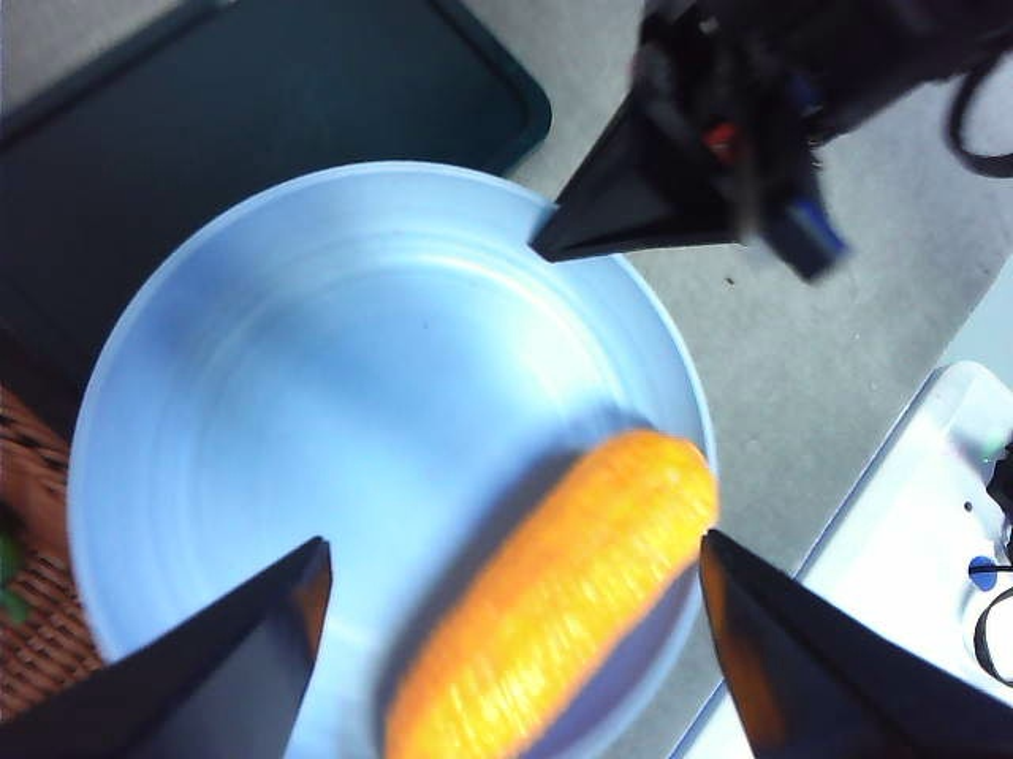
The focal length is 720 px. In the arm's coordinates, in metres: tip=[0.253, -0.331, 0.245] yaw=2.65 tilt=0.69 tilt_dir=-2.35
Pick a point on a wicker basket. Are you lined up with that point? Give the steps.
Wicker basket: at (48, 652)
Where the gripper would land if lowered vertically: (436, 576)
Gap right in the image ≈ -0.140 m
Gap up in the image ≈ -0.026 m
Image right, in the arm's axes = (cos(yaw), sin(yaw)) = (cos(2.65), sin(2.65)) = (-0.882, 0.472)
Image up, in the arm's axes = (-sin(yaw), cos(yaw)) = (-0.472, -0.882)
Move = gap right * image right + gap up * image up = -0.140 * (-0.882, 0.472) + (-0.026) * (-0.472, -0.882) = (0.136, -0.043) m
Target = tip + move = (0.253, -0.331) + (0.136, -0.043) = (0.389, -0.374) m
Distance to move = sqrt(0.136^2 + (-0.043)^2) = 0.143 m
Lined up (within 0.02 m)? 0.143 >= 0.02, so no
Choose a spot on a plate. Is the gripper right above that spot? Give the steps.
Plate: at (356, 364)
Where the gripper would land if lowered vertically: (436, 576)
Gap right in the image ≈ -0.031 m
Gap up in the image ≈ 0.070 m
Image right, in the arm's axes = (cos(yaw), sin(yaw)) = (cos(2.65), sin(2.65)) = (-0.882, 0.472)
Image up, in the arm's axes = (-sin(yaw), cos(yaw)) = (-0.472, -0.882)
Move = gap right * image right + gap up * image up = -0.031 * (-0.882, 0.472) + 0.070 * (-0.472, -0.882) = (-0.006, -0.076) m
Target = tip + move = (0.253, -0.331) + (-0.006, -0.076) = (0.247, -0.407) m
Distance to move = sqrt((-0.006)^2 + (-0.076)^2) = 0.076 m
Lined up (within 0.02 m)? 0.076 >= 0.02, so no
